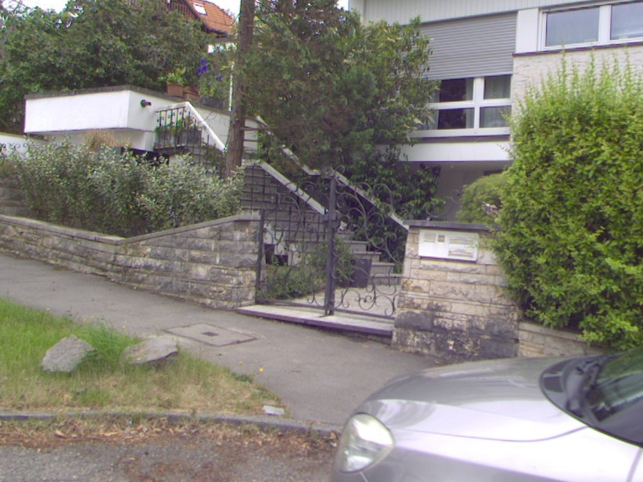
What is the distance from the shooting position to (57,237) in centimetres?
1017

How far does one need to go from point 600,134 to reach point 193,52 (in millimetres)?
17449

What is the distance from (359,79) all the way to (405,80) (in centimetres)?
233

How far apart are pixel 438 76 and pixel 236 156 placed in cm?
468

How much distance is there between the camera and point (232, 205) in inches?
351

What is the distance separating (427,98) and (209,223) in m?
5.66

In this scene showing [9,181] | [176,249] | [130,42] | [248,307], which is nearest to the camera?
[248,307]

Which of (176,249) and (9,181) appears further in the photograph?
(9,181)

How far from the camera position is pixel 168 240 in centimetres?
872

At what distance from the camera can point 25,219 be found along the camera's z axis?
11219mm

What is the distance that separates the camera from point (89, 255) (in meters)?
9.64

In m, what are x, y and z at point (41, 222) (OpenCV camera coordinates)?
(-4.89, -0.33, 11.91)

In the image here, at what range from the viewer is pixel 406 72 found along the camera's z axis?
11.5m

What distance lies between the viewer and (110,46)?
18670 millimetres

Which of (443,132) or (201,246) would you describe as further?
(443,132)

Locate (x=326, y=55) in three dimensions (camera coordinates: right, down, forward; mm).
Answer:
(84, -2662, 9536)

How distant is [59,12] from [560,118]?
57.8 feet

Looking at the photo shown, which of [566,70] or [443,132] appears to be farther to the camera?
[443,132]

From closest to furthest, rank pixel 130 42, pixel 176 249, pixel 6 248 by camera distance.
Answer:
pixel 176 249 < pixel 6 248 < pixel 130 42

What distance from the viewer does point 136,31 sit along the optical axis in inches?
791

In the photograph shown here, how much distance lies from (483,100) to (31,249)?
8.14 m

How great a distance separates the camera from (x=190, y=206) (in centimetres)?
912

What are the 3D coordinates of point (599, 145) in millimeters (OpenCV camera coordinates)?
(2247, -744, 4990)
